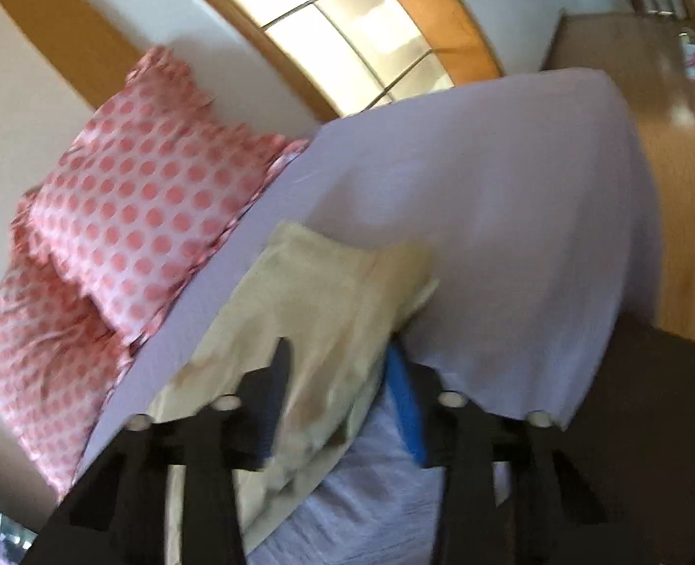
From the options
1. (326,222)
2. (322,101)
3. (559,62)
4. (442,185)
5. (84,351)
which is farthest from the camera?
(559,62)

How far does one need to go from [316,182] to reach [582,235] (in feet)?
0.94

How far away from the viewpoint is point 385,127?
320 millimetres

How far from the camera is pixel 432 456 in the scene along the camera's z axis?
0.219 feet

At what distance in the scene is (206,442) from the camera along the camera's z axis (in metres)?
0.06

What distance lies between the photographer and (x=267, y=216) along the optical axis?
0.37 meters

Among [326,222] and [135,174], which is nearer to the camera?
[326,222]

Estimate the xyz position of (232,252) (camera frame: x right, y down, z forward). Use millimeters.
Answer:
(-149, -39, 372)

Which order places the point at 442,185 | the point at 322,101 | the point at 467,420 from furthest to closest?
the point at 322,101 > the point at 442,185 > the point at 467,420

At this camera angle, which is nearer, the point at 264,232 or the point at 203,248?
the point at 264,232

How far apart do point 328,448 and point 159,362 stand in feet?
1.01

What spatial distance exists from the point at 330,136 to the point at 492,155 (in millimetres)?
326

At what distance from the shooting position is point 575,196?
0.12 meters

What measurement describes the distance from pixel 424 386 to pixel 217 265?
355 millimetres

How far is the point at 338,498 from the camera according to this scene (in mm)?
105

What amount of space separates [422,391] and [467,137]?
20.5 cm

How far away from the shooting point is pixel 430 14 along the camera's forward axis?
110.9 cm

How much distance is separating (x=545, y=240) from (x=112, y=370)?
0.62 meters

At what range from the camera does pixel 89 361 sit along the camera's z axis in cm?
40.1

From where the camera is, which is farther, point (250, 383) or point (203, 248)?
point (203, 248)

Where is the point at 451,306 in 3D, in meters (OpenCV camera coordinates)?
(0.048, 0.011, 0.134)

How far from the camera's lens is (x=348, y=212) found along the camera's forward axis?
24.5cm

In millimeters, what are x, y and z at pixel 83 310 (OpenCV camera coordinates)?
(-554, 68, 457)
